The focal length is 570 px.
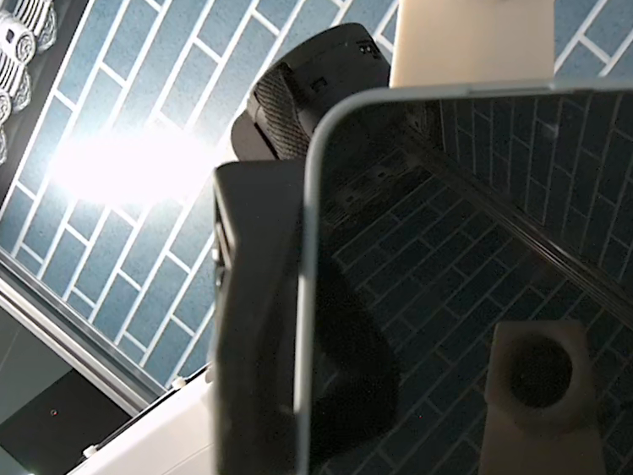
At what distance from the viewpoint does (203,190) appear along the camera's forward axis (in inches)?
28.29

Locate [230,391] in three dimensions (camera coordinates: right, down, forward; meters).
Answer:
(-0.011, 0.020, 0.089)

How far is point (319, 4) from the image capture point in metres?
0.615

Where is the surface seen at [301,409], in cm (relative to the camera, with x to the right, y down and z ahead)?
(-0.1, 2.4, 9.2)

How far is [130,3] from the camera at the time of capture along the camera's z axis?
0.719 m

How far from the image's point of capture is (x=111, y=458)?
0.365 metres

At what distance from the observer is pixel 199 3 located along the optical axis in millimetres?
680

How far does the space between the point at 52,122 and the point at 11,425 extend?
0.345 meters

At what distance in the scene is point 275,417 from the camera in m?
0.089

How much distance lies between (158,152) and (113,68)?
10.0 centimetres

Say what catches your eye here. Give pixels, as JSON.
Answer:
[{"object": "phone", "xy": [523, 284]}]

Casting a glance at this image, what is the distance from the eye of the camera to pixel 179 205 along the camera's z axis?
0.738 meters

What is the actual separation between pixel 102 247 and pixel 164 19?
0.877 feet

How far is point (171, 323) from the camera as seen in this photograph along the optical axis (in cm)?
77.7
